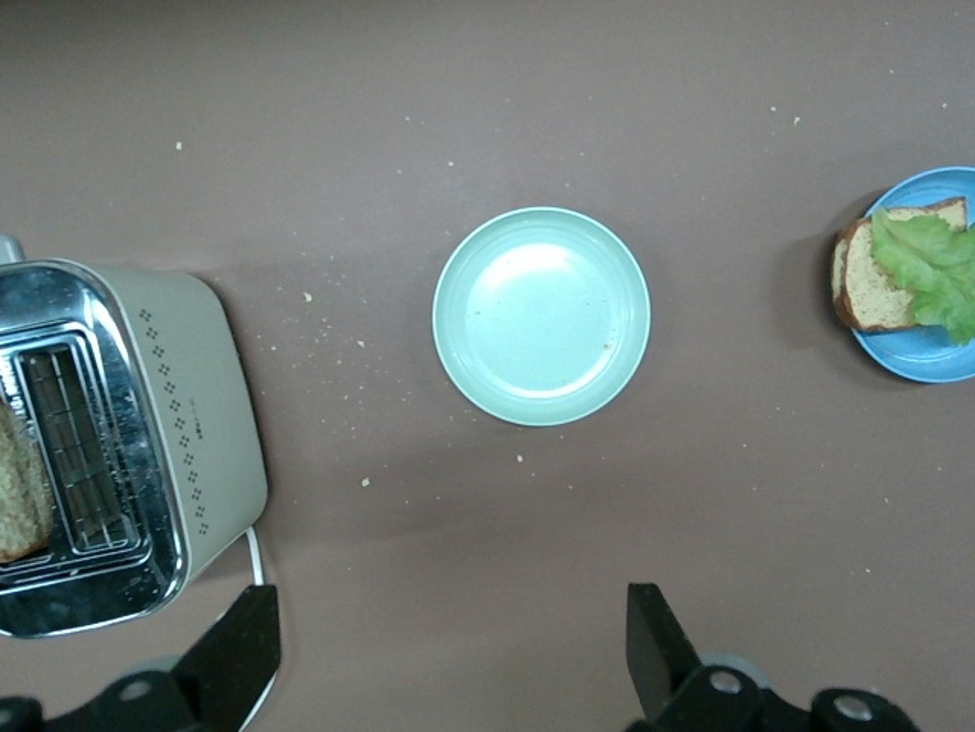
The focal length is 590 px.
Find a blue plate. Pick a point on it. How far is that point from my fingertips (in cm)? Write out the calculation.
Where the fingertips would meet: pixel (455, 595), depth ≈ 16.4 cm
Blue plate: pixel (543, 298), depth ≈ 55.8 cm
Ahead = object depth - fingertip depth = 55.8 - 16.4 = 39.4 cm
Right of the fingertips ≈ 5.8 cm
Down from the fingertips ≈ -13.2 cm
Straight-line distance = √(ahead² + right² + down²) = √(39.4² + 5.8² + (-13.2)²) = 42.0 cm
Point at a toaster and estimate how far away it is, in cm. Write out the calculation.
Pixel: (124, 374)
Edge pixels: (133, 270), (133, 618)
Size in the image = 618 - 270 = 348 px
Physical size ≈ 24.4 cm
Depth = focal length × physical size / size in the image = 590 × 24.4 / 348 = 41.4 cm
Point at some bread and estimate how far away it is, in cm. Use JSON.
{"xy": [872, 304], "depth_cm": 52.8}
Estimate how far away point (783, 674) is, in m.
0.614
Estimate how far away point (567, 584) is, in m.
0.596
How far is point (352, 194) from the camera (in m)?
0.548
